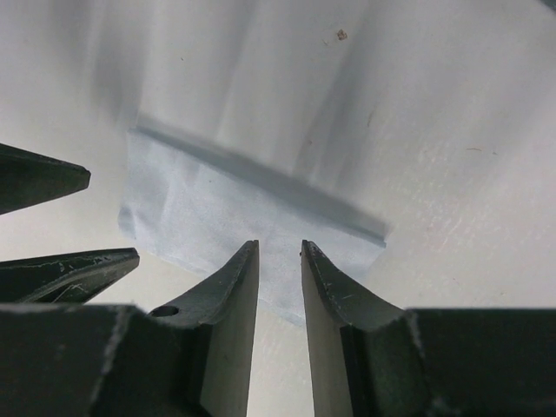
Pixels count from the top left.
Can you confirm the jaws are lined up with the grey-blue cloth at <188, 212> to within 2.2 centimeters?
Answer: nope
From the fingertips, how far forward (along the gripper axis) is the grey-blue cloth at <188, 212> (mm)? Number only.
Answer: 34
